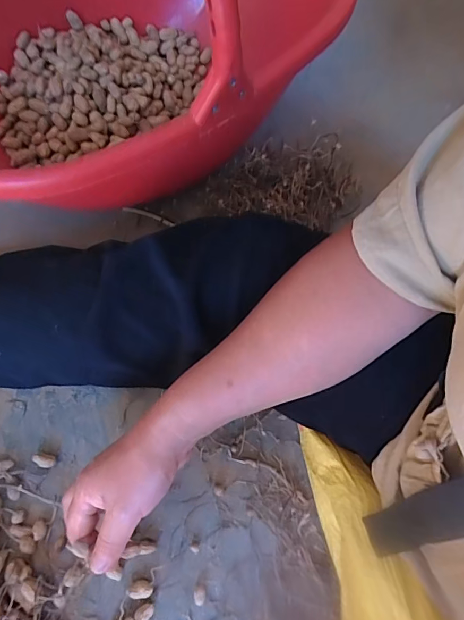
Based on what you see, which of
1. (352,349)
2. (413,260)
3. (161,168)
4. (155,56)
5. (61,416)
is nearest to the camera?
(413,260)

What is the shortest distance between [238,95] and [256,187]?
163 mm

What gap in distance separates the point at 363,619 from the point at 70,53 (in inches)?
25.90

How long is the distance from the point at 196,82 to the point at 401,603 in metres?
0.621

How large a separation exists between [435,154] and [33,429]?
432mm

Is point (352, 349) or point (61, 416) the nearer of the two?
point (352, 349)

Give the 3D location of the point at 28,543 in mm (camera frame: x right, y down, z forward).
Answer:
(-191, 218, 384)

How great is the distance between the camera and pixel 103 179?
35.3 centimetres

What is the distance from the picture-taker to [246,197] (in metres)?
0.502

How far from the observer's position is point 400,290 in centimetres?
27.7

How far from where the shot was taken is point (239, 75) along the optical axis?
1.131 ft

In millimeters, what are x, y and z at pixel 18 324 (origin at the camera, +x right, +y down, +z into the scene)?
(-188, 13, 360)

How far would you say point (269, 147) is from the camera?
53.9 centimetres

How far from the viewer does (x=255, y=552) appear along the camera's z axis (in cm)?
40.4

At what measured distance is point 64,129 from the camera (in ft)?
1.547

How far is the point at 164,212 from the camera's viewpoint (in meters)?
0.510

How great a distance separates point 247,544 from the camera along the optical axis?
406 millimetres

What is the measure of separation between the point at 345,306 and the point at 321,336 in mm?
26

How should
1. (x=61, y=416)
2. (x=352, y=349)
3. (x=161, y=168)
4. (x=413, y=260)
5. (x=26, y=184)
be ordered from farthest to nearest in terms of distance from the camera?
(x=61, y=416) → (x=161, y=168) → (x=26, y=184) → (x=352, y=349) → (x=413, y=260)

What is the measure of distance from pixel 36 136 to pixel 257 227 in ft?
1.024

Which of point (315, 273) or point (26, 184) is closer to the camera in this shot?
point (315, 273)

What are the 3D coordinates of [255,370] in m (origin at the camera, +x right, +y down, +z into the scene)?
(0.016, 0.043, 0.293)

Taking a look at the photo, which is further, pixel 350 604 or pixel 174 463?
pixel 350 604
